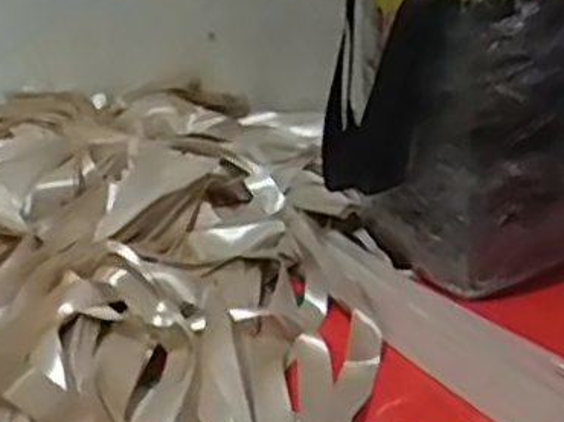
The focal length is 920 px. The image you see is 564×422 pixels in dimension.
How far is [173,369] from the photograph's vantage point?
0.65 meters

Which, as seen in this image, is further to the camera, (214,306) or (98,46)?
(98,46)

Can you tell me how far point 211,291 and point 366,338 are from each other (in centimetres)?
12.4

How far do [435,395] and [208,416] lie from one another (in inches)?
6.14

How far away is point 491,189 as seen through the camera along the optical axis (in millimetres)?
706

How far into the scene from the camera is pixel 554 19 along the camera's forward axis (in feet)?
2.04

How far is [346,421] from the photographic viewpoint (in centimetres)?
59.5

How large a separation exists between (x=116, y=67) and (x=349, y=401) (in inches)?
28.35

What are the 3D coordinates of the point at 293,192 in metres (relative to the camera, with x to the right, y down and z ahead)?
(0.011, -0.018, 0.904)

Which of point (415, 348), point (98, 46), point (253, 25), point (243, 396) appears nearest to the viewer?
point (243, 396)

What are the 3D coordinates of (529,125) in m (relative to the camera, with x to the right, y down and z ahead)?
(0.181, -0.062, 0.678)

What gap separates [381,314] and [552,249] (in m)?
0.17

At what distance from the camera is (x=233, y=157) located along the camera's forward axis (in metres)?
0.92

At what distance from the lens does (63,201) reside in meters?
0.83

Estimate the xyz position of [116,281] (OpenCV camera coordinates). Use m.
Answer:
(-0.123, 0.052, 0.680)

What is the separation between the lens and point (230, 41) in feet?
3.41

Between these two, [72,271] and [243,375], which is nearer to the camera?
[243,375]

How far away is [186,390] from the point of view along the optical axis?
605 millimetres

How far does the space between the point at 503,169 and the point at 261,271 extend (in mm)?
215

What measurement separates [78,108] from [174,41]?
17.1 centimetres

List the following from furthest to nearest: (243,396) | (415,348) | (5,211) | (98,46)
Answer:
1. (98,46)
2. (5,211)
3. (415,348)
4. (243,396)

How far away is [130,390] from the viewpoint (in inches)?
25.63

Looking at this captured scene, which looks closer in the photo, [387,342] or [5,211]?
[387,342]
